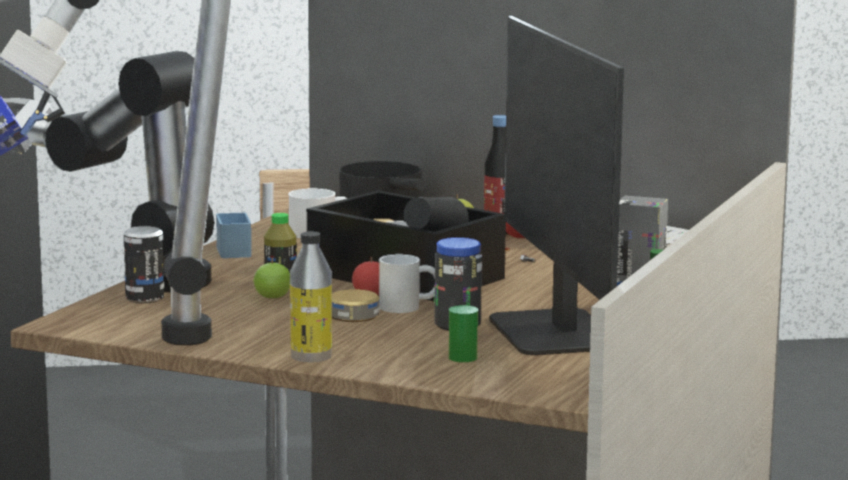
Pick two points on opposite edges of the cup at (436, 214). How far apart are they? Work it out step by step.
Real span ≈ 5.8 cm
Opposite edges: (436, 197), (436, 230)
Apparent span = 230 - 197 = 33 px
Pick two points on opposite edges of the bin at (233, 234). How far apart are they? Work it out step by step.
Real span ≈ 6.3 cm
Opposite edges: (216, 236), (250, 234)
Apparent span = sqrt((250 - 216)^2 + (236 - 234)^2) = 34 px
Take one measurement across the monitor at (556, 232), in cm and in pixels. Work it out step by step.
Real span ≈ 48.8 cm
Opposite edges: (549, 354), (568, 42)
Apparent span = sqrt((568 - 549)^2 + (354 - 42)^2) = 313 px
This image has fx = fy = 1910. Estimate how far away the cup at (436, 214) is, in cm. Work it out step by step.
Distance from the camera = focal length * real span / apparent span = 1910 * 5.8 / 33 = 335.7 cm
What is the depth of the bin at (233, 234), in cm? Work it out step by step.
Distance from the camera = focal length * real span / apparent span = 1910 * 6.3 / 34 = 353.9 cm
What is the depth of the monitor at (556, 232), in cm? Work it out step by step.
Distance from the camera = focal length * real span / apparent span = 1910 * 48.8 / 313 = 297.8 cm
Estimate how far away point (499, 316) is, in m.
3.165
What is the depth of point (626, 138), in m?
3.773
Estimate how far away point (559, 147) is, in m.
3.009
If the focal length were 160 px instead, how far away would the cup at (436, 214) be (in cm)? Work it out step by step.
Distance from the camera = focal length * real span / apparent span = 160 * 5.8 / 33 = 28.1 cm
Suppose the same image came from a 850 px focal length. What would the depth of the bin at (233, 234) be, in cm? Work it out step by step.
Distance from the camera = focal length * real span / apparent span = 850 * 6.3 / 34 = 157.5 cm
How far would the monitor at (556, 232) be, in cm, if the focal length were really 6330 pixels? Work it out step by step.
Distance from the camera = focal length * real span / apparent span = 6330 * 48.8 / 313 = 986.9 cm
